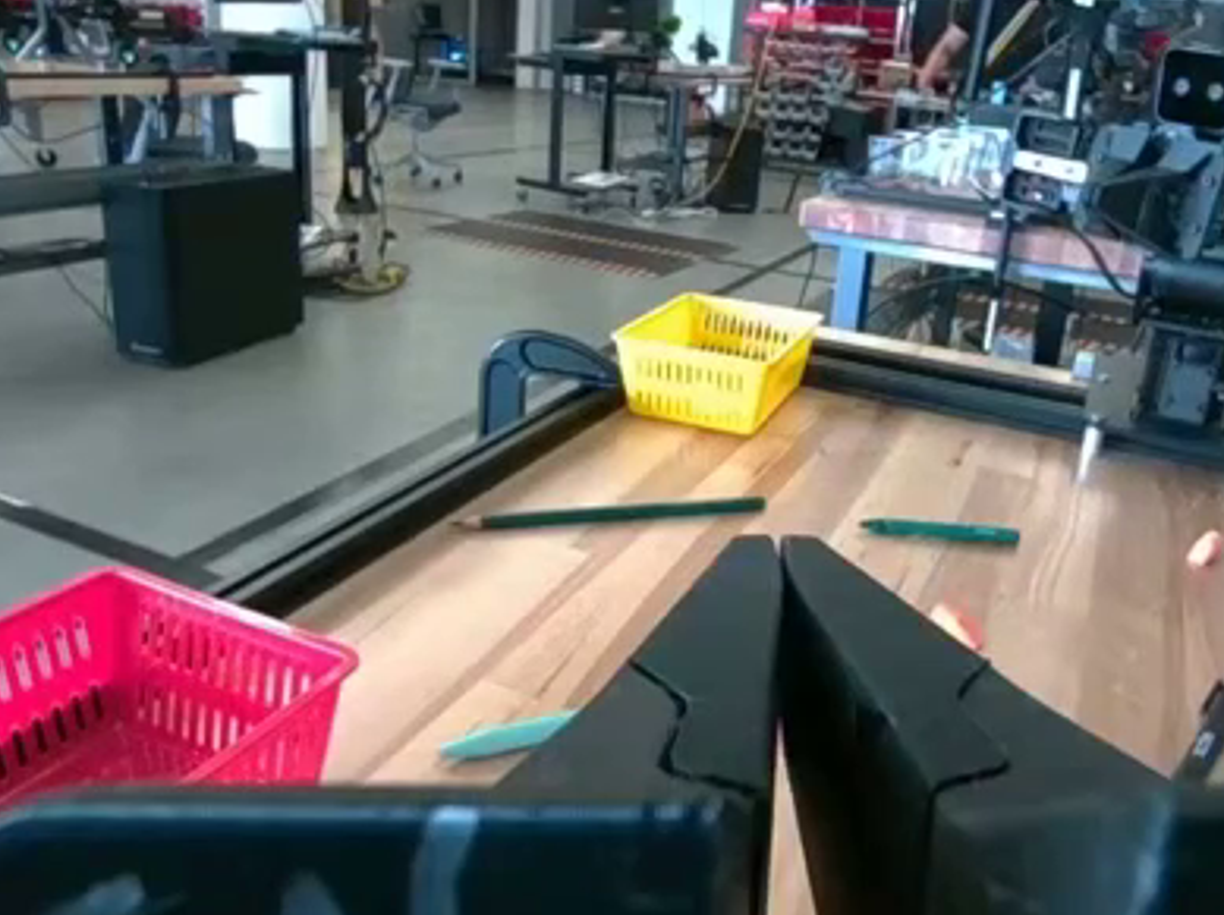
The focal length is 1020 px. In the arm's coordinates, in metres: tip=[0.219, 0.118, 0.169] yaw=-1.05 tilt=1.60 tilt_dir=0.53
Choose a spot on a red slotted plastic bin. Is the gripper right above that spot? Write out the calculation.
Red slotted plastic bin: pixel (130, 683)
Spot straight below the gripper: below the picture
Error right in the picture ≈ -0.199 m
Error up in the picture ≈ 0.208 m
Picture right, in the arm's axes = (cos(yaw), sin(yaw)) = (cos(-1.05), sin(-1.05)) = (0.498, -0.867)
Picture up, in the arm's axes = (-sin(yaw), cos(yaw)) = (0.867, 0.498)
Move = error right × picture right + error up × picture up = -0.199 × (0.498, -0.867) + 0.208 × (0.867, 0.498) = (0.081, 0.276) m
Target = tip + move = (0.219, 0.118) + (0.081, 0.276) = (0.300, 0.394) m
Length of the move = √(0.081² + 0.276²) = 0.288 m
Lined up (within 0.02 m)? 0.288 ≥ 0.02, so no
